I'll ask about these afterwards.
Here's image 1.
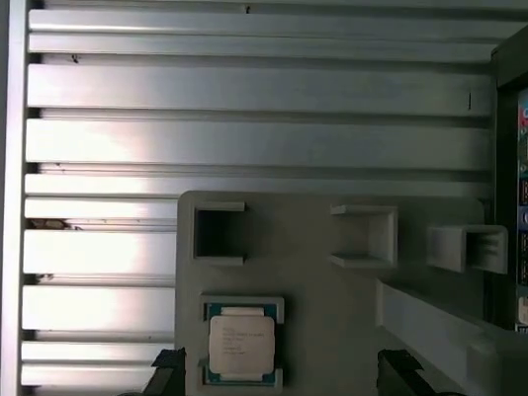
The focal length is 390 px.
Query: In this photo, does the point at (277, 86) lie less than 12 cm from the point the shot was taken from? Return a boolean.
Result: false
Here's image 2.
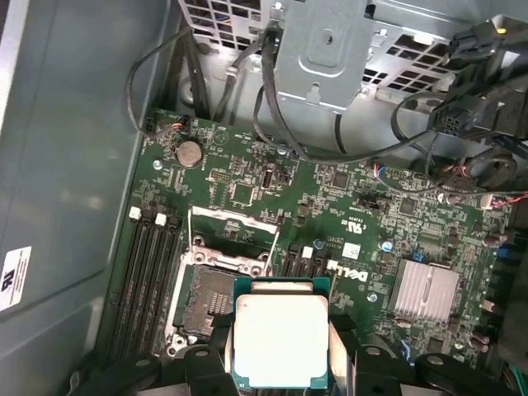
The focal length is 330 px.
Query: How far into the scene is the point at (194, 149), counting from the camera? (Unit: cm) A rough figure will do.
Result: roughly 26 cm
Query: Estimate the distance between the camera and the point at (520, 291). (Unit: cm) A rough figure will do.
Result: roughly 24 cm
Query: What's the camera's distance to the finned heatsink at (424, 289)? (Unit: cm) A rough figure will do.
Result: roughly 26 cm
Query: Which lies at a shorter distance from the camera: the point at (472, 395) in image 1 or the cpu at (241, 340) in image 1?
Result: the point at (472, 395) in image 1
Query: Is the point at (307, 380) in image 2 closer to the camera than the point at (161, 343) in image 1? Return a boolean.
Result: true
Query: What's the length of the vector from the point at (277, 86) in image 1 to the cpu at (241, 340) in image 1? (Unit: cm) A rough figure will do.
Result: roughly 18 cm
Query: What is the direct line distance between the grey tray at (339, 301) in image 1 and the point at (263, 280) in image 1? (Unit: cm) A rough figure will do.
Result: roughly 6 cm
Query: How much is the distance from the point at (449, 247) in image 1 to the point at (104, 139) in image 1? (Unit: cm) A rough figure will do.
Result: roughly 25 cm
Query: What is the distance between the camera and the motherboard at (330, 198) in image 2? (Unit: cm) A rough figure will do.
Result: roughly 27 cm
